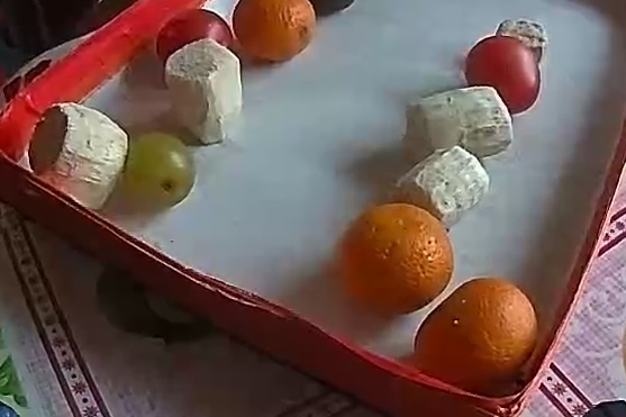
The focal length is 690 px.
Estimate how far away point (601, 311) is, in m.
0.214
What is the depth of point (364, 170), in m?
0.258
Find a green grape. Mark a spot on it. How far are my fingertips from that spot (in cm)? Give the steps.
Where the fingertips would meet: pixel (301, 399), depth ≈ 12.9 cm
Green grape: pixel (155, 178), depth ≈ 23.0 cm
Ahead = object depth − fingertip depth = 23.0 − 12.9 = 10.1 cm
Right of the fingertips ≈ -4.8 cm
Down from the fingertips ≈ -4.7 cm
Straight-line distance = √(ahead² + right² + down²) = √(10.1² + (-4.8)² + (-4.7)²) = 12.1 cm
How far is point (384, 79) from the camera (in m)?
0.296
